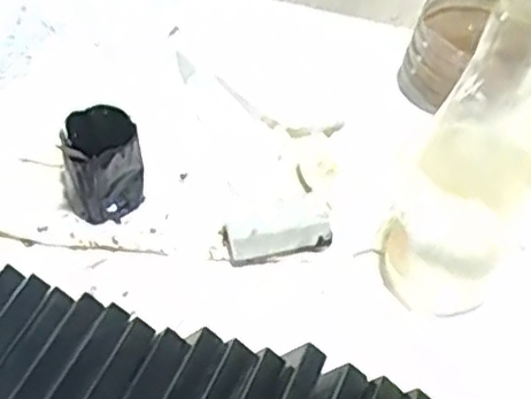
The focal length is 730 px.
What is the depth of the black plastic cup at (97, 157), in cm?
52.2
